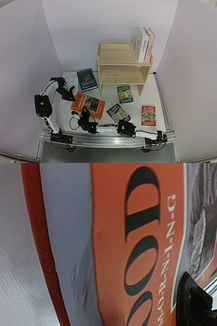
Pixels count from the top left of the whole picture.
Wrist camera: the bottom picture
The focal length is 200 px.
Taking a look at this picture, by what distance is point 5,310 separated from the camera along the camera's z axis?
199 millimetres

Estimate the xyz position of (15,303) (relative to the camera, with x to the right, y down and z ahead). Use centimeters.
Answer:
(-10.5, 6.6, 20.3)

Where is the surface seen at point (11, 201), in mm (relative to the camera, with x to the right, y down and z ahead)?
(-87, -37, 163)

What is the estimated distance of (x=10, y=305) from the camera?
20.1cm

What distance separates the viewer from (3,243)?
0.173m

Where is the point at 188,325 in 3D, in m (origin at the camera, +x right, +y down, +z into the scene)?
(0.081, 0.084, 0.185)

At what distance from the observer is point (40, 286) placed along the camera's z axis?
21.4 centimetres

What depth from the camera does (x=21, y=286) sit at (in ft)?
0.656

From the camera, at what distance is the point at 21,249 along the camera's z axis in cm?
18.6

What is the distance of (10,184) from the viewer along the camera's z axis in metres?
0.157

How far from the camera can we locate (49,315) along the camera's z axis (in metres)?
0.235

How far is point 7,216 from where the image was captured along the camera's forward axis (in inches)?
6.54
